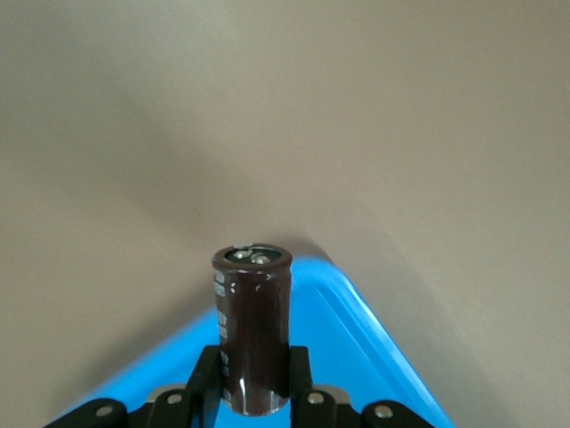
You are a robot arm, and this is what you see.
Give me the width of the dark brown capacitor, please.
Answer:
2.6 centimeters
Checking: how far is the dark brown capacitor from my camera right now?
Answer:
13.4 centimeters
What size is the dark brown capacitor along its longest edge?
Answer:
6.5 centimeters
